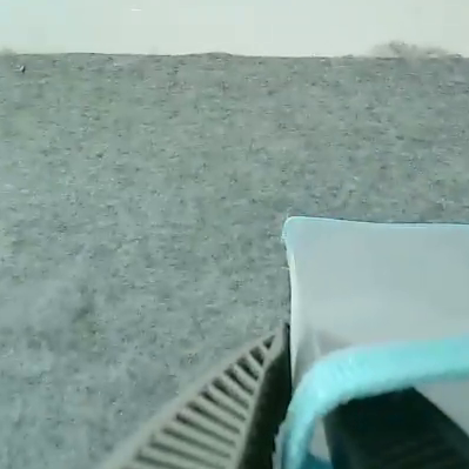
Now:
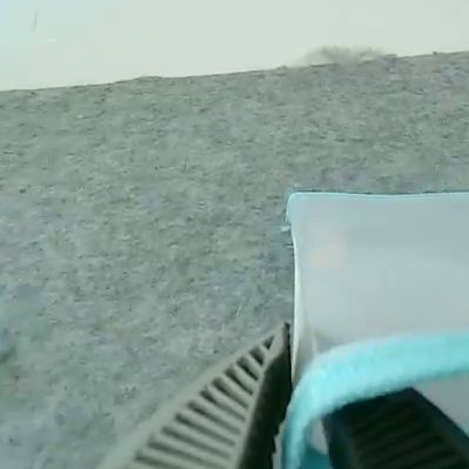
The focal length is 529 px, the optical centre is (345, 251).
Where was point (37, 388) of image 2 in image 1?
[111, 344]
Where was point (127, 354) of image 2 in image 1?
[192, 322]
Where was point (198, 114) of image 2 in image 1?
[265, 96]
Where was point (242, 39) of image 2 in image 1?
[314, 25]
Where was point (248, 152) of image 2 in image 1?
[311, 140]
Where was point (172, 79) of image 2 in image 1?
[242, 57]
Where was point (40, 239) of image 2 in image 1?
[115, 203]
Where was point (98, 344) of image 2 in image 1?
[166, 311]
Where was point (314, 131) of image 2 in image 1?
[375, 125]
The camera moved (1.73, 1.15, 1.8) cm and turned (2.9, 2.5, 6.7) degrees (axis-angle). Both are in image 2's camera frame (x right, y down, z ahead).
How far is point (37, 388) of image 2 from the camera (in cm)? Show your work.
Same point in image 1: (111, 344)
Lens distortion: small
With the camera's turn undone = (111, 344) rotated by (-2.9, -2.5, -6.7) degrees = (94, 403)
Shift in x = 94 - 37 = 57 px
Pixels from centre = 94 - 345 = -251 px
Depth = (focal length · move right - pixels from centre · move ahead) / shift = (529 · 1.73 - (-251) · 1.8) / 57 = (915.17 - (-451.8)) / 57 = 1366.97 / 57 = 24.0 cm
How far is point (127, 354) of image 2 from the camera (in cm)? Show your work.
Same point in image 1: (192, 322)
Lens distortion: small
With the camera's turn undone = (192, 322) rotated by (-2.9, -2.5, -6.7) degrees = (176, 370)
Shift in x = 176 - 127 = 49 px
Pixels from centre = 176 - 345 = -169 px
Depth = (focal length · move right - pixels from centre · move ahead) / shift = (529 · 1.73 - (-169) · 1.8) / 49 = (915.17 - (-304.2)) / 49 = 1219.37 / 49 = 24.9 cm
